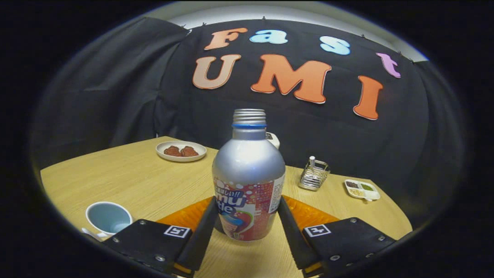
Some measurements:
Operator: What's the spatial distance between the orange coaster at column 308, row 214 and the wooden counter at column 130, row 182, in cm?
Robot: 40.3 cm
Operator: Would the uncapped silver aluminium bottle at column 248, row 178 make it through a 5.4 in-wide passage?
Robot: Yes
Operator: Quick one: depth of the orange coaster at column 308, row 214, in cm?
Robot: 10.0 cm
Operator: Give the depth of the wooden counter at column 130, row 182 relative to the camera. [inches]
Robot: 11.3 in
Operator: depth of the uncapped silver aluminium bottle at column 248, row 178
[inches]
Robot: 4.2 in
